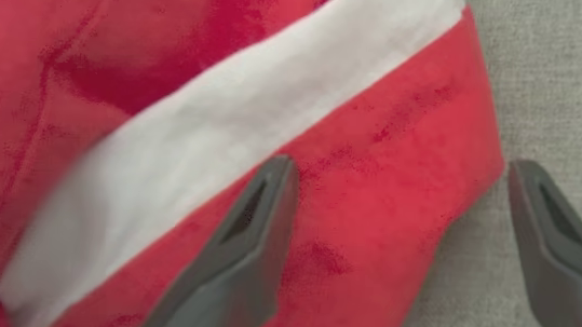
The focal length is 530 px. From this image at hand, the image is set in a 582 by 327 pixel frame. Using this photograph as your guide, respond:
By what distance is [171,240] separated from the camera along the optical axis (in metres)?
0.10

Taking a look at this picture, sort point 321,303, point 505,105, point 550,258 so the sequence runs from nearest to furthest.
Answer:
point 550,258
point 321,303
point 505,105

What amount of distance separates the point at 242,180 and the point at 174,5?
0.04 metres

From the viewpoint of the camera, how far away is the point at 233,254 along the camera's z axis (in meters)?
0.09

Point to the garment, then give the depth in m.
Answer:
(16, 100), 0.094 m

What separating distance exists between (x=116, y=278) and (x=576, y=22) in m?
0.14

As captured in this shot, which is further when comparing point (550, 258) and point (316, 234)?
point (316, 234)

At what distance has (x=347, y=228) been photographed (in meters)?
0.10

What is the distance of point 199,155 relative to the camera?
10.4cm

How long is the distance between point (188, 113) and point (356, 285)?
0.146 ft

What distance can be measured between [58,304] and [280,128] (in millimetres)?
53

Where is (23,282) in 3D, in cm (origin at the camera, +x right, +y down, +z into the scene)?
(-5.0, 2.2, 11.2)

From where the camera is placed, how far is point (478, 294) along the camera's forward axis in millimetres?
115

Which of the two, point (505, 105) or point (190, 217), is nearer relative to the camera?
point (190, 217)

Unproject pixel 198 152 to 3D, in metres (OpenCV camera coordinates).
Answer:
(-0.017, -0.002, 0.103)

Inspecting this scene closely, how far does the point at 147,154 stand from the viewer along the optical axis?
4.06 inches

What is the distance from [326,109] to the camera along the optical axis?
0.354 ft

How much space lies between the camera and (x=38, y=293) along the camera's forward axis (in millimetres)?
112
